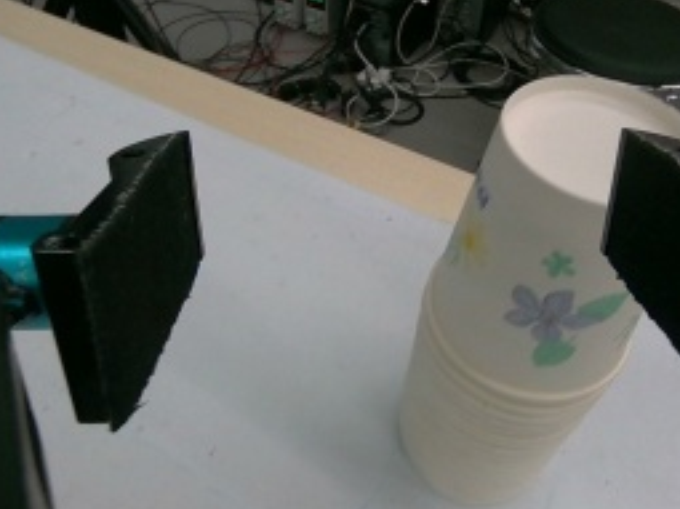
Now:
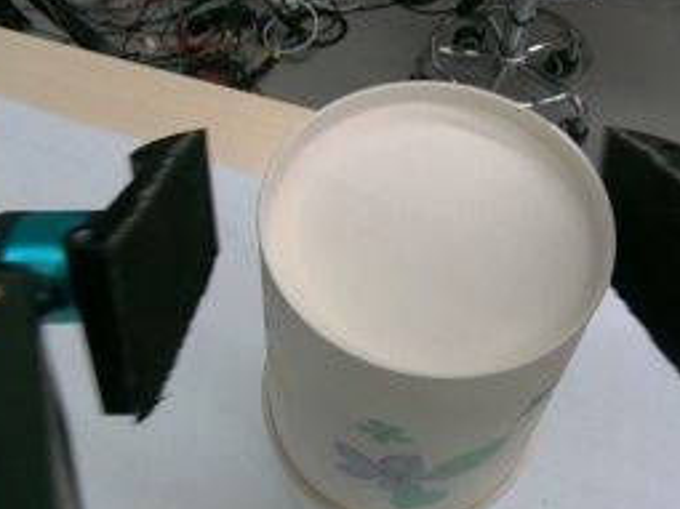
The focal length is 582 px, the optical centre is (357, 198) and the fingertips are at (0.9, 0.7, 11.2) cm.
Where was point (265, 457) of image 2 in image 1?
[373, 404]
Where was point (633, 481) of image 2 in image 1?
out of view
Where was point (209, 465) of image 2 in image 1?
[325, 408]
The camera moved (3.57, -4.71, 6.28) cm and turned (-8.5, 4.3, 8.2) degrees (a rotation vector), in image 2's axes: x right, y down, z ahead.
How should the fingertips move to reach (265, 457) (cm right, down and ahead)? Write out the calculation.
Match in image 1: (373, 404)
Lens distortion: small
With the camera's turn undone = (373, 404) rotated by (8.5, -4.3, -8.2) degrees = (352, 310)
Parallax in y = 310 - 457 = -147 px
Pixels from centre = 310 - 198 = 112 px
Depth = (focal length * move down - pixels from centre * move ahead) / parallax = (582 * (-4.71) - 112 * 6.28) / (-147) = (-2741.22 - 703.36) / (-147) = -3444.58 / (-147) = 23.4 cm
Right of the camera = (x - centre x) * depth / focal length = (265 - 357) * 23.4 / 582 = -3.7 cm
Down from the camera = (y - centre y) * depth / focal length = (457 - 198) * 23.4 / 582 = 10.4 cm
Offset = (right, down, depth) - fingertips = (-3.7, 10.4, 23.4) - (0.9, 0.7, 11.2) = (-4.6, 9.7, 12.2) cm
If I closed now, would that point be between the fingertips? no
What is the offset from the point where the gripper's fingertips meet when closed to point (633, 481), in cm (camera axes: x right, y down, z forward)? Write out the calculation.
Match in image 1: out of view, so can't triangulate
Depth by eye ~ 23.5 cm
Right of the camera = (x - centre x) * depth / focal length = (633 - 357) * 23.5 / 582 = 11.1 cm
Down from the camera = (y - centre y) * depth / focal length = (481 - 198) * 23.5 / 582 = 11.4 cm
Offset = (right, down, depth) - fingertips = (11.1, 11.4, 23.5) - (0.9, 0.7, 11.2) = (10.2, 10.7, 12.3) cm
If I closed now, would that point be between the fingertips? no
